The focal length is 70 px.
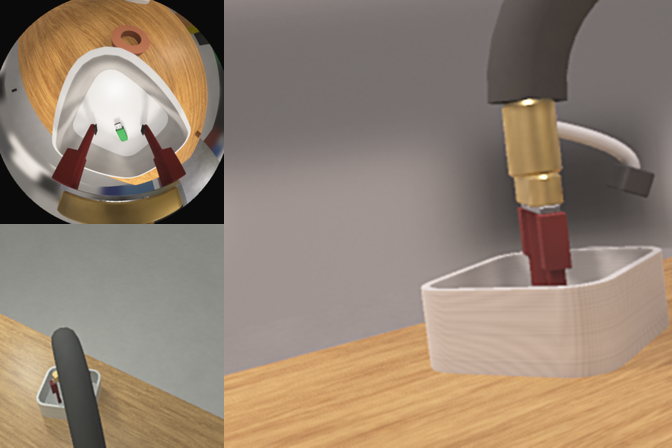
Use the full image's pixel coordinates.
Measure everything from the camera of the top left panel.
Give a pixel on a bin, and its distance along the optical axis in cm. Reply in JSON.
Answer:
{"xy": [116, 107], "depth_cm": 12.9}

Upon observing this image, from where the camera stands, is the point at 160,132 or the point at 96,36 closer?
the point at 96,36

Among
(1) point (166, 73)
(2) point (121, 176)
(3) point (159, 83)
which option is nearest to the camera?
(3) point (159, 83)

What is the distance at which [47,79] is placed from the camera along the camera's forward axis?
0.109m

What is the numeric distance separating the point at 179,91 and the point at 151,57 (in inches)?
3.91

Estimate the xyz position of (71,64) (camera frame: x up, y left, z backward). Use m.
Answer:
(0.086, 0.073, -0.102)

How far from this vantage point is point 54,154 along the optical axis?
5.437 feet

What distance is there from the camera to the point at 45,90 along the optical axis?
119 millimetres

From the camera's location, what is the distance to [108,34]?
7.8cm

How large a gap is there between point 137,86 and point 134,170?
191 mm

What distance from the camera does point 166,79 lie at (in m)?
0.106

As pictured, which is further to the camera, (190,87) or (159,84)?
(190,87)

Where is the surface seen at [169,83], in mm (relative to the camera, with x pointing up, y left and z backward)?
(58, -114, -109)

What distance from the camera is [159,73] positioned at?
0.342 feet

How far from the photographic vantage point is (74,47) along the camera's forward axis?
0.087 meters

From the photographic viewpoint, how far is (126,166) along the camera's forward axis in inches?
5.99

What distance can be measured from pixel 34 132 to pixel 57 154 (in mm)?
1042

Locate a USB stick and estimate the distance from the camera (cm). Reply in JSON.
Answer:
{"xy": [120, 132], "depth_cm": 13.8}

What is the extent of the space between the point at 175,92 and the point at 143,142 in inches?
5.53
